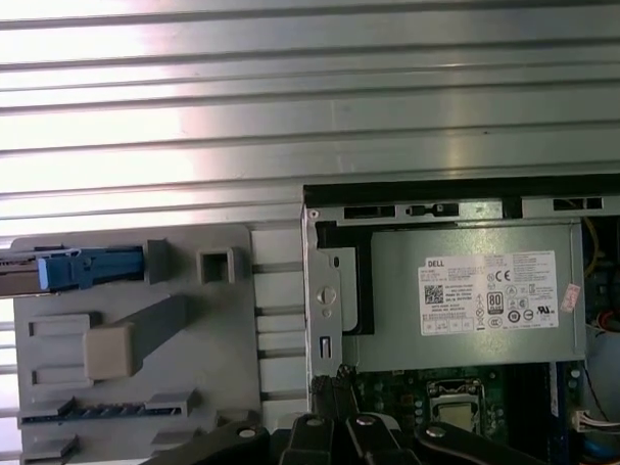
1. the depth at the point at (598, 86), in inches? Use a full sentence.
Along the camera's viewing axis, the point at (598, 86) is 15.1 inches out.
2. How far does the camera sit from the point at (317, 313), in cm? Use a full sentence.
Relative to the camera, the point at (317, 313) sits at a depth of 20.5 centimetres.
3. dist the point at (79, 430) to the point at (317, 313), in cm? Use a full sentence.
The distance from the point at (79, 430) to the point at (317, 313) is 29.7 centimetres.
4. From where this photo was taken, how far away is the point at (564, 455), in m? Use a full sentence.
The point at (564, 455) is at a depth of 0.335 metres.
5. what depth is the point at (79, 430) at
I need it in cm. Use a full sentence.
The camera sees the point at (79, 430) at a depth of 36.0 centimetres.
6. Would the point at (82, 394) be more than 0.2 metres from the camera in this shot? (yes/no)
Yes
